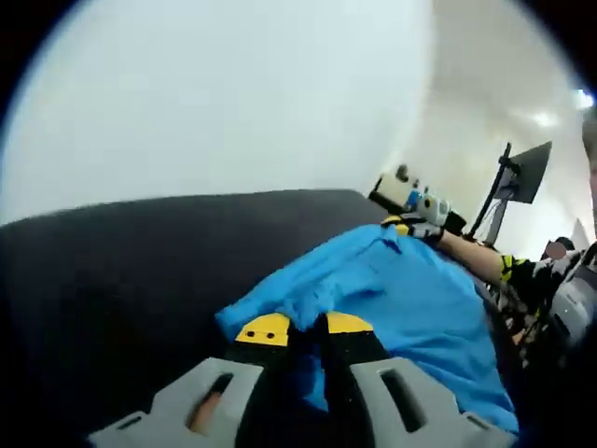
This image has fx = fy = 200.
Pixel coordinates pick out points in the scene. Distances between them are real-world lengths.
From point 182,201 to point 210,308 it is 155 mm.
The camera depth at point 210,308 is 113 mm.
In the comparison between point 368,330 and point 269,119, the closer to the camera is point 368,330.
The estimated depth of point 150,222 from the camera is 151 mm.
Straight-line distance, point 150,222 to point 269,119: 231 mm.
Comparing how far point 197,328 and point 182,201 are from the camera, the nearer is point 197,328.
